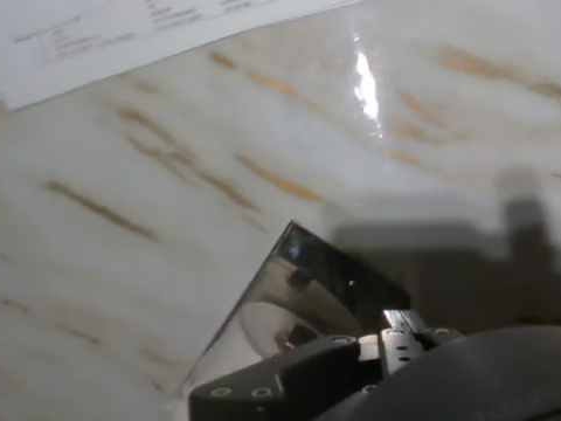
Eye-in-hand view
Estimate the distance from the camera to point 154,47.
[A] 0.374 m
[B] 0.182 m
Answer: A
how far away is point 478,109 from point 417,114
[A] 0.022 m
[B] 0.041 m
Answer: B
dist point 194,349 to point 504,103?
[A] 0.280 m
[B] 0.199 m
[C] 0.142 m
Answer: A
